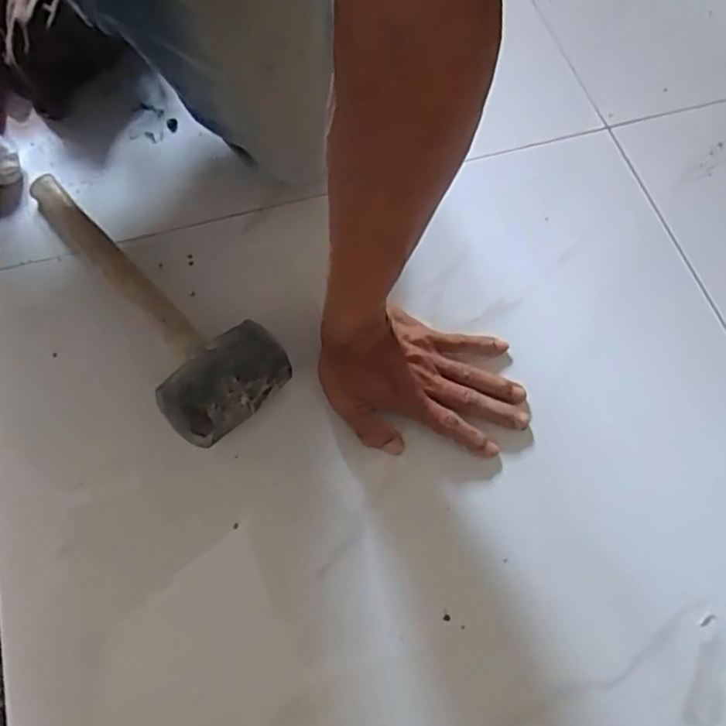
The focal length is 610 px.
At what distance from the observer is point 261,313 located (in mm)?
501

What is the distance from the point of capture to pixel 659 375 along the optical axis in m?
0.524

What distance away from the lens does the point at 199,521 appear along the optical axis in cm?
45.2

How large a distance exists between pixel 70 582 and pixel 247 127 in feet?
1.196

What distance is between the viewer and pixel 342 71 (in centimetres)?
31.1

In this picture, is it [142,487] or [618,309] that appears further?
[618,309]

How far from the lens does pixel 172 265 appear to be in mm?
536

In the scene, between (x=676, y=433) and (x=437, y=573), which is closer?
(x=437, y=573)

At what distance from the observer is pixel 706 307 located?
0.532m

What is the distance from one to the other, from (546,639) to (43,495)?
14.76 inches

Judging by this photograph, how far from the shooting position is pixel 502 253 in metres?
0.552

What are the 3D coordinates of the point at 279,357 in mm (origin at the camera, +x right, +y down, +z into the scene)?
(-61, -4, 448)

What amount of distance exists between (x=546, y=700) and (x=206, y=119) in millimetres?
509

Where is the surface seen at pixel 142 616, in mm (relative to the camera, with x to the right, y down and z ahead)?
(-155, 178, 430)

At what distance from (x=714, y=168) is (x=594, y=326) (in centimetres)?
21.0

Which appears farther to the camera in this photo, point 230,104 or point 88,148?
point 88,148

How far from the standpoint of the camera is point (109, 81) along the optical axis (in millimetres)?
601

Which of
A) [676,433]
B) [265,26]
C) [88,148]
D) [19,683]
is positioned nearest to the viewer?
[19,683]

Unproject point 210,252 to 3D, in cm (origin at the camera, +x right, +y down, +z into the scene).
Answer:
(-13.4, -9.7, 53.6)

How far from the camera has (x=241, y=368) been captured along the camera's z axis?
0.430m

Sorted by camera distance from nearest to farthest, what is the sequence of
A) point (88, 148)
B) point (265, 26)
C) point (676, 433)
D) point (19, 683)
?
point (19, 683) → point (265, 26) → point (676, 433) → point (88, 148)

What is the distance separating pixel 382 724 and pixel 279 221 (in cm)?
39.1

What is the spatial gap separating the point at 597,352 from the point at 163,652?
42.2cm
